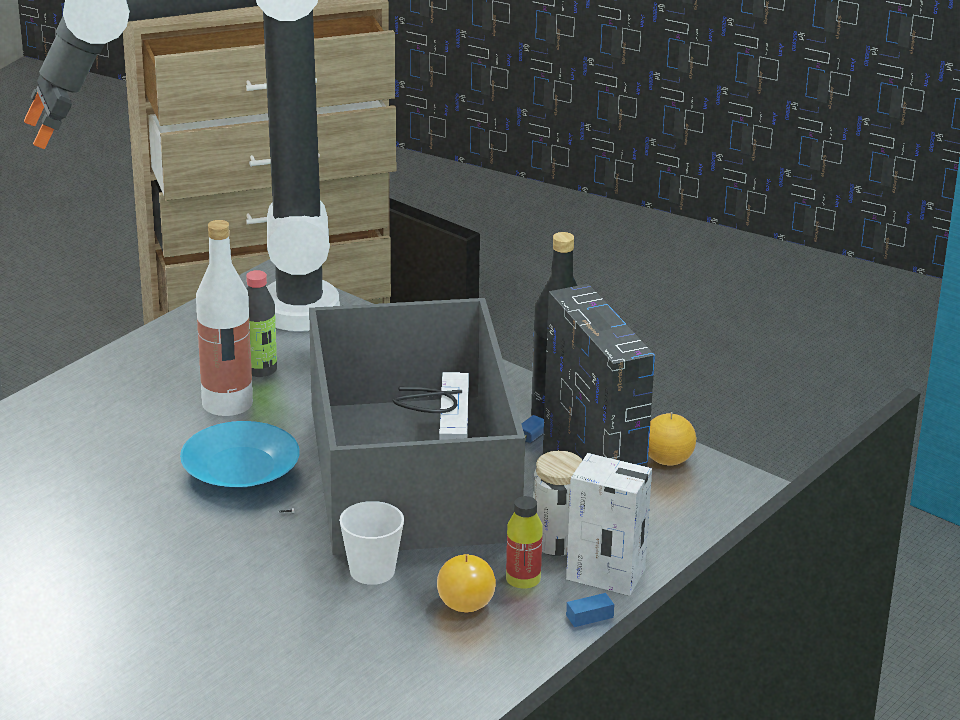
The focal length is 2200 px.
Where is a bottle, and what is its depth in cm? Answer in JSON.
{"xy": [261, 325], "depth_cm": 333.1}
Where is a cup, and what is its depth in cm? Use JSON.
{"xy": [372, 540], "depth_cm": 288.1}
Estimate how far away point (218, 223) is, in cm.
316.1
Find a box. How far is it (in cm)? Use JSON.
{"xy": [608, 523], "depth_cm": 287.6}
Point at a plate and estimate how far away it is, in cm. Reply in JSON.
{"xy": [239, 454], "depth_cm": 318.7}
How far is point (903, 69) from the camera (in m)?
5.272
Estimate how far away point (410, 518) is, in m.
2.975
